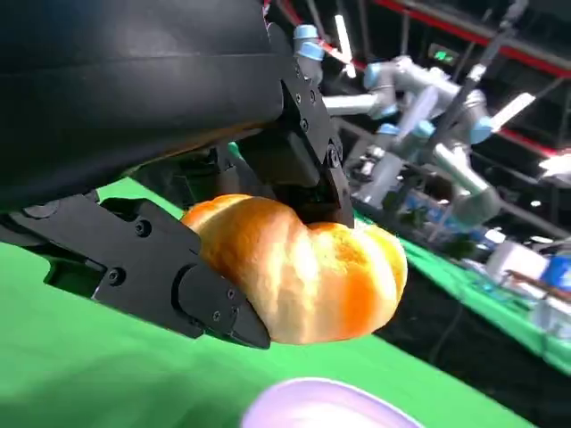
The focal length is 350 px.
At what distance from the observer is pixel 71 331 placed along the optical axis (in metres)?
0.201

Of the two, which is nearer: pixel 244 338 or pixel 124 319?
pixel 244 338

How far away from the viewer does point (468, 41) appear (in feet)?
12.516

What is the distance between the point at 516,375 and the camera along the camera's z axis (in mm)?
725

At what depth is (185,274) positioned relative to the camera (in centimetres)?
9.4

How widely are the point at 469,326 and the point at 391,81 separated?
1219 mm

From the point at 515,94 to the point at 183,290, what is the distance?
226.45 inches

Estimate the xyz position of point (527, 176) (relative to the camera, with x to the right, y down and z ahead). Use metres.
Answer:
(3.518, -0.571, 5.156)

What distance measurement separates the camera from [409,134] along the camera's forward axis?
1.398 meters

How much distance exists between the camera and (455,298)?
74.8 centimetres

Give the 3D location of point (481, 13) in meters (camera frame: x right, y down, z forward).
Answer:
(1.868, -1.981, 3.395)

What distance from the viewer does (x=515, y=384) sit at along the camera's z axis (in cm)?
72.6

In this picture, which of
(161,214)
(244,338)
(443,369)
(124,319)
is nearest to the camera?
(161,214)

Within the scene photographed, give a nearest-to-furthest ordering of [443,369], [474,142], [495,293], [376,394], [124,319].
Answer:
[124,319], [376,394], [443,369], [495,293], [474,142]

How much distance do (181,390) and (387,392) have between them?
20.9 centimetres

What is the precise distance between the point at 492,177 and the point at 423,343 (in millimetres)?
5378

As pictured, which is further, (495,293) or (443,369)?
(495,293)

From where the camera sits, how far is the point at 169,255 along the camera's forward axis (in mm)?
93

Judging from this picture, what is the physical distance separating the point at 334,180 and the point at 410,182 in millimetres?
664

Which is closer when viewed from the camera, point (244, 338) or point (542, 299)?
point (244, 338)

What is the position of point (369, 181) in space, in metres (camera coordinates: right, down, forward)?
(0.357, -0.153, 1.585)

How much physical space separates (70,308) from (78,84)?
21.1 cm

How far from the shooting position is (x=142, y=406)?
17.8 cm
